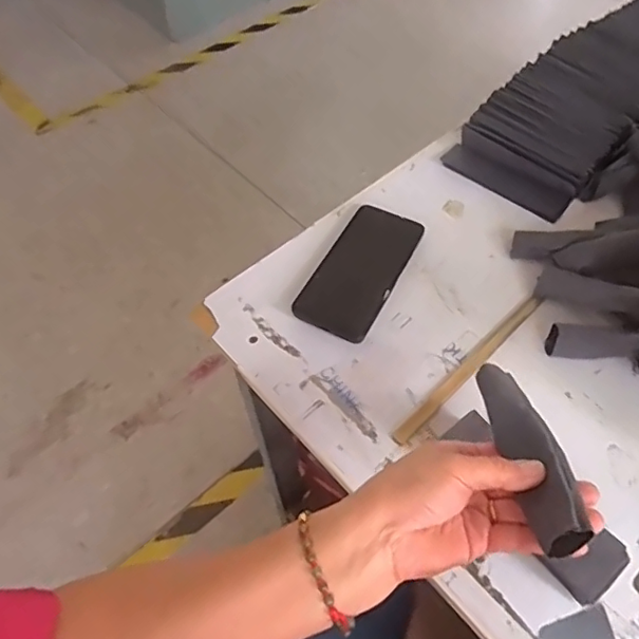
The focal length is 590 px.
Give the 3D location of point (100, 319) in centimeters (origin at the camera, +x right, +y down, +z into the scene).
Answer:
(-58.6, -0.5, 165.8)

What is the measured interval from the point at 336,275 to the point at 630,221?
0.32 meters

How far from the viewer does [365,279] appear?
60.1cm

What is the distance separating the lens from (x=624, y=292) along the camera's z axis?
528mm

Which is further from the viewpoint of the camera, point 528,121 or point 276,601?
point 528,121

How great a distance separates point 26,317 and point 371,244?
1375 millimetres

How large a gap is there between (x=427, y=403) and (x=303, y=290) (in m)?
0.16

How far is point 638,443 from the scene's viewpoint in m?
0.51

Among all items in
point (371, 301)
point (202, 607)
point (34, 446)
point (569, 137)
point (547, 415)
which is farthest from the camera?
point (34, 446)

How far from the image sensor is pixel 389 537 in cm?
35.8

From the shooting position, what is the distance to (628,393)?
0.53m

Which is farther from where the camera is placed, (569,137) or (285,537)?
(569,137)

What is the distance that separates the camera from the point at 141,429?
1.38m

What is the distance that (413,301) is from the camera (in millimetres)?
592

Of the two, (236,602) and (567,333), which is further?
(567,333)

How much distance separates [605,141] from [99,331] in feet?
4.51

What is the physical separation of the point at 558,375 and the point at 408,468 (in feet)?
0.78

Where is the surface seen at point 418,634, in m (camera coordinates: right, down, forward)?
(0.168, 0.517, 1.019)

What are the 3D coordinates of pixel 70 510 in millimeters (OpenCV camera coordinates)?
(-510, 390, 1304)

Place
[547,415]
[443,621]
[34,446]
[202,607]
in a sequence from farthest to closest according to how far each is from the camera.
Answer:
[34,446]
[443,621]
[547,415]
[202,607]

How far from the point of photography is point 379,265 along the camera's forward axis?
61.0 centimetres

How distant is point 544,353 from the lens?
55.6 cm

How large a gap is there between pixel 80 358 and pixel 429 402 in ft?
4.36
